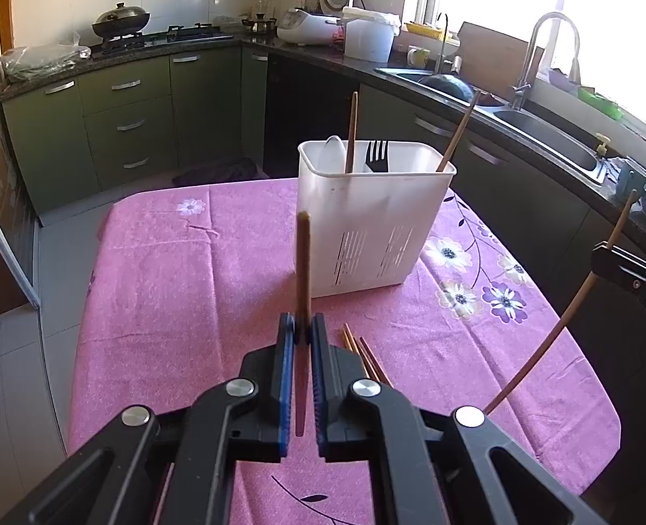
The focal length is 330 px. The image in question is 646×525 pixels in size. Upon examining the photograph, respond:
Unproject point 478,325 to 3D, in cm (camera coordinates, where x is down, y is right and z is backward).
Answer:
(7.6, 18.5, -36.1)

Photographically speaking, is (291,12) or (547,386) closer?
(547,386)

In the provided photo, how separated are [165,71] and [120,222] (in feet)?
4.313

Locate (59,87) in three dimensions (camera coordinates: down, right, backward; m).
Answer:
(-0.762, -1.160, -0.962)

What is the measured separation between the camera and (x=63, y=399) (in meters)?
0.789

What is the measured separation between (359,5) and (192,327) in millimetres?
1800

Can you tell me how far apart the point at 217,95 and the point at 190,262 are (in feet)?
5.019

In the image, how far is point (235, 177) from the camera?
180.9 centimetres

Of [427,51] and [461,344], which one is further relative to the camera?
[427,51]

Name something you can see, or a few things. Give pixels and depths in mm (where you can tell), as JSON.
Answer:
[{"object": "wok", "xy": [120, 21], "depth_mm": 1058}, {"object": "white utensil holder", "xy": [373, 219], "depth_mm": 296}, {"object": "table", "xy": [174, 267], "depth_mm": 365}, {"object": "wooden chopstick", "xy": [303, 277]}, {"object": "white spoon", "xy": [334, 153], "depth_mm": 302}, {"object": "black fork", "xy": [377, 156], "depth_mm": 317}]

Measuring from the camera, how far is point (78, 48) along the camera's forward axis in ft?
3.319

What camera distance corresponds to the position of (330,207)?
27.2 centimetres

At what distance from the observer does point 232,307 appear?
337 mm

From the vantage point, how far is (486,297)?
0.395 metres

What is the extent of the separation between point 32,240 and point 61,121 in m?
0.595

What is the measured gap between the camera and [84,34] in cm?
117.7

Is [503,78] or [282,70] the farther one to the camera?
[282,70]

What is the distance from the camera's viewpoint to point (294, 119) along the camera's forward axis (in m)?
1.358
